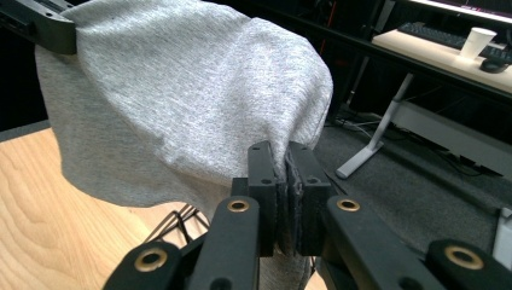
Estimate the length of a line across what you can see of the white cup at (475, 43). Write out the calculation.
Physical span ≈ 6.2 cm
Edge pixels: (467, 39), (484, 47)
Span in pixels = √((484 - 467)² + (47 - 39)²) = 19 px
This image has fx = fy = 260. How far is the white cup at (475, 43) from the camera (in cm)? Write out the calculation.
Depth = focal length · physical span / span in pixels = 260 · 6.2 / 19 = 84.8 cm
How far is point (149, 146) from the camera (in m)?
0.163
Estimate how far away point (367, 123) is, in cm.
183.8
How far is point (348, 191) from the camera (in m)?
1.371
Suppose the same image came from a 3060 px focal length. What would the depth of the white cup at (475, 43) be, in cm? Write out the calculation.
Depth = focal length · physical span / span in pixels = 3060 · 6.2 / 19 = 998.5 cm
